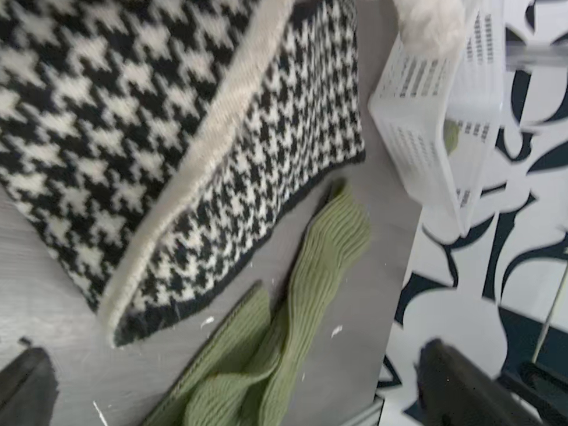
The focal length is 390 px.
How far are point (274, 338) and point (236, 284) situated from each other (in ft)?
0.251

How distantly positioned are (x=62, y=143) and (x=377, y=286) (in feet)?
2.074

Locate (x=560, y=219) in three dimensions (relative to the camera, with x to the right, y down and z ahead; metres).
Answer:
(0.492, 0.003, 0.796)

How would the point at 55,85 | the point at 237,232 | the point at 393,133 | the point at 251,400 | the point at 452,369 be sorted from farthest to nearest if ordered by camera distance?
1. the point at 393,133
2. the point at 251,400
3. the point at 237,232
4. the point at 55,85
5. the point at 452,369

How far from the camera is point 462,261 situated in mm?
872

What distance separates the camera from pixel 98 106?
181mm

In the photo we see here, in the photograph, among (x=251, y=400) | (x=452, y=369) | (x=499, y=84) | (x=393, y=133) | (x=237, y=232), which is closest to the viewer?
(x=452, y=369)

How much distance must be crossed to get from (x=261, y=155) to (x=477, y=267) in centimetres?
68.2

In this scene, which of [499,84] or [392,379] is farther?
[392,379]

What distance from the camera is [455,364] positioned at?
0.313ft

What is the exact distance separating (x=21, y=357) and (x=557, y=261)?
89.1cm

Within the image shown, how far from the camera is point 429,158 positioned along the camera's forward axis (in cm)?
52.0

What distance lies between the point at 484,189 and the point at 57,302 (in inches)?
32.77

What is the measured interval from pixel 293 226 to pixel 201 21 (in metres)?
0.292

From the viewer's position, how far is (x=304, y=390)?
0.576 metres

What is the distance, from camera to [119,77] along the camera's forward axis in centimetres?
17.8

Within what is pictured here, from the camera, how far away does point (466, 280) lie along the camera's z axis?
0.868 metres

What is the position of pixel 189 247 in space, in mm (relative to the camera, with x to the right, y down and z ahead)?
(-65, 21, 262)

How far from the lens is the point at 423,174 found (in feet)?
1.901

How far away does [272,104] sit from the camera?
305mm

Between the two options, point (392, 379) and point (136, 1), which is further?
point (392, 379)

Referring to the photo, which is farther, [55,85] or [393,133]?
[393,133]

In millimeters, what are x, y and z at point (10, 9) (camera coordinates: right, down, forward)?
(-121, -84, 148)
